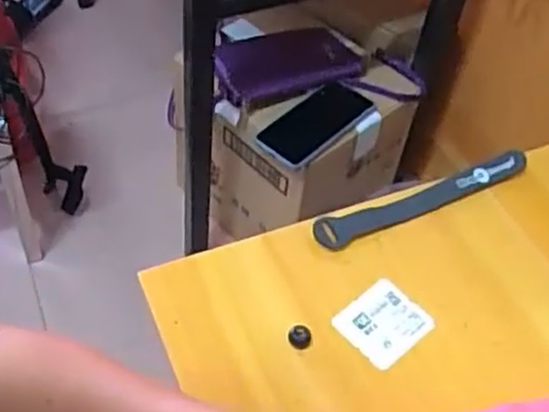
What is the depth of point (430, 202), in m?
0.562
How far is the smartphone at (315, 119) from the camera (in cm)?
93.0
